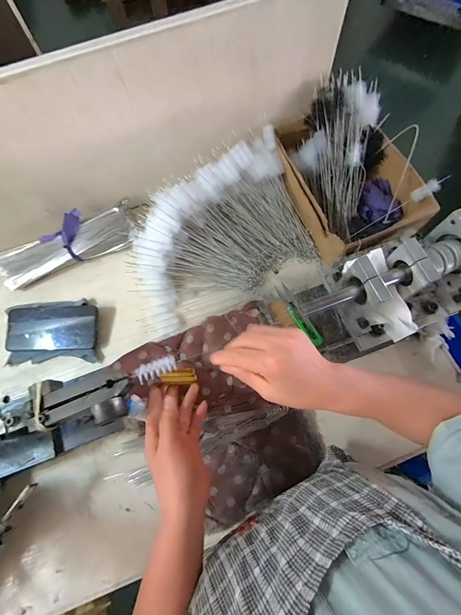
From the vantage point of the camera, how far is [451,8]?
5.842ft

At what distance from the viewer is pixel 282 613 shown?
7.92 inches

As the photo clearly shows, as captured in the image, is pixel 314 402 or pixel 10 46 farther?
pixel 10 46

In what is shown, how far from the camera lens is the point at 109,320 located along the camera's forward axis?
0.522 metres

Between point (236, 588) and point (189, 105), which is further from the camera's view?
point (189, 105)

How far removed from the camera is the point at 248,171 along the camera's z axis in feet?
1.722

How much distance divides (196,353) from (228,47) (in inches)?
17.88

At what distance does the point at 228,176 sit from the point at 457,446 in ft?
1.638

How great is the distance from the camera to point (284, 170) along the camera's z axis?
0.532 m

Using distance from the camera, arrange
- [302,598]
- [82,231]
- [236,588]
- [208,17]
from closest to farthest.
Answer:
[302,598] < [236,588] < [208,17] < [82,231]

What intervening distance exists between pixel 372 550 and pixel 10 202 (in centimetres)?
69.1

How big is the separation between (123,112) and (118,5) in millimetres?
2254

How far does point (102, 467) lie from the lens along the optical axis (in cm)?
44.8

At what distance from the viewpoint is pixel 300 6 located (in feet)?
1.313

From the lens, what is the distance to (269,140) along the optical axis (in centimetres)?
50.9

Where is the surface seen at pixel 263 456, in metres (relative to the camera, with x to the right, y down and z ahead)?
(0.051, 0.229, 0.436)

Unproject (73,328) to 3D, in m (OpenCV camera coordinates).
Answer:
(-0.275, 0.036, 0.494)

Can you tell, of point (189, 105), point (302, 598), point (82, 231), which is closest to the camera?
point (302, 598)

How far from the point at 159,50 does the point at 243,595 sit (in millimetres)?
606

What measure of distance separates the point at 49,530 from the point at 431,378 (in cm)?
64.6

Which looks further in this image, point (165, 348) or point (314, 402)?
point (165, 348)

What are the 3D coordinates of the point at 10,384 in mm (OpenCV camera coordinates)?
(-383, 133, 492)

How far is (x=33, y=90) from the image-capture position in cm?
38.1
